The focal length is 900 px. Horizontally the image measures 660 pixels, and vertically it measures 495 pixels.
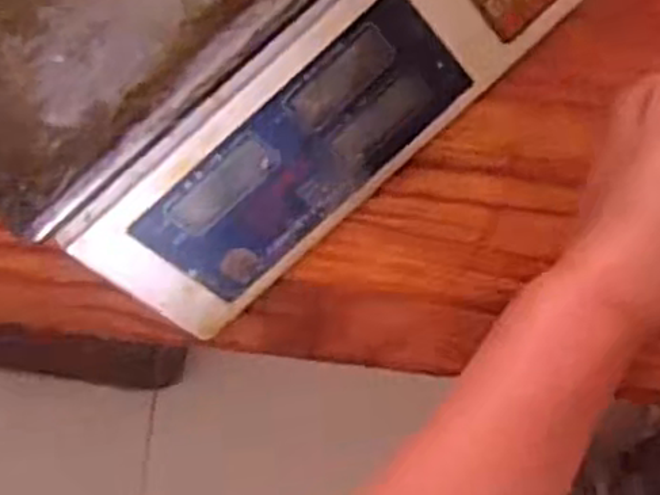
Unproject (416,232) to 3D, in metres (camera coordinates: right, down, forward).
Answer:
(0.050, -0.009, 0.517)

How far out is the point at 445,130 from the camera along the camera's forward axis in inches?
19.72

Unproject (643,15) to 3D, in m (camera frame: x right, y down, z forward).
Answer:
(0.171, -0.127, 0.470)

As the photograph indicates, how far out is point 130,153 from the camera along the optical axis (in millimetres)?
439

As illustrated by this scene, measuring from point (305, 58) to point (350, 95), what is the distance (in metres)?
0.03

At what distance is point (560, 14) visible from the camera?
475 mm

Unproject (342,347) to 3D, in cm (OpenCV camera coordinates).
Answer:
(0.8, 5.8, 52.7)

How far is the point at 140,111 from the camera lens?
434 mm

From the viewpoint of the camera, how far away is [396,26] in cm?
45.6

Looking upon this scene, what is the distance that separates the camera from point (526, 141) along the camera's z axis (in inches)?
19.48

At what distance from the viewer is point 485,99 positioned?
19.52 inches

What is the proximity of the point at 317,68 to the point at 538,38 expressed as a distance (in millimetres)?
124

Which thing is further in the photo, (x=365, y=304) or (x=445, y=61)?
(x=365, y=304)

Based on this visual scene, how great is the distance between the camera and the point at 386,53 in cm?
46.4

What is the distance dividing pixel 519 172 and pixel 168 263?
0.644ft

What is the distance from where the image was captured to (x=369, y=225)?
51.8 cm

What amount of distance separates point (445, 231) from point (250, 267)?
111mm

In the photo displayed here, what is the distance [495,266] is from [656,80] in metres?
0.14

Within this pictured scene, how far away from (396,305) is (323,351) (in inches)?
1.96

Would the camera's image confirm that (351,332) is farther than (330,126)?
Yes
